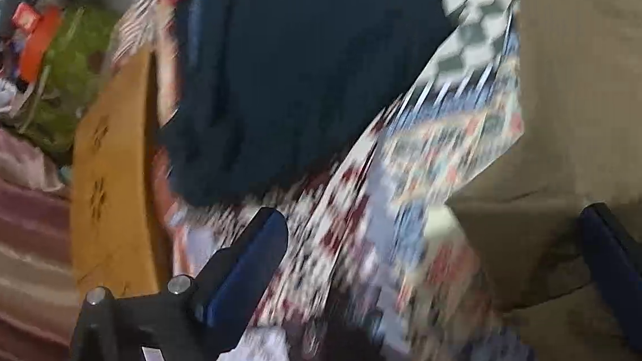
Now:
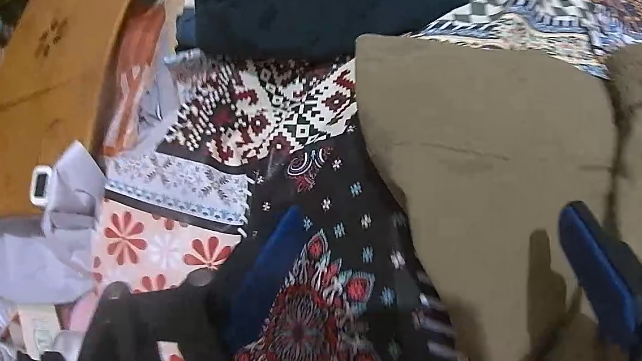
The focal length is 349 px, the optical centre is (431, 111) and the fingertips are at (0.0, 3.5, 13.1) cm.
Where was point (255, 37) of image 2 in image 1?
[227, 180]
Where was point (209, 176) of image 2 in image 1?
[246, 343]
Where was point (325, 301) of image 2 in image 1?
out of view
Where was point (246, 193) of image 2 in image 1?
[286, 349]
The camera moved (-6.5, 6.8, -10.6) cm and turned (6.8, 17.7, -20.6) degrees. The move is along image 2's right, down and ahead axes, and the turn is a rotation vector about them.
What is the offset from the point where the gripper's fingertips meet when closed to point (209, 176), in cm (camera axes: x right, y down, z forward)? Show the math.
In image 1: (246, 343)
Lens distortion: too large to triangulate
Depth ≈ 21.4 cm
Right of the camera ≈ -16.2 cm
Down from the camera ≈ 4.7 cm
From the fingertips = (right, down, depth) - fingertips = (-16.2, 4.7, 21.4) - (0.0, 3.5, 13.1) = (-16.2, 1.2, 8.3) cm
Between the fingers? no
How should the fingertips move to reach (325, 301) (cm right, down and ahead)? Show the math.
In image 1: out of view, so can't triangulate
Depth ≈ 14.2 cm
Right of the camera ≈ -5.0 cm
Down from the camera ≈ 9.0 cm
From the fingertips = (right, down, depth) - fingertips = (-5.0, 9.0, 14.2) - (0.0, 3.5, 13.1) = (-5.0, 5.5, 1.1) cm
Between the fingers? no
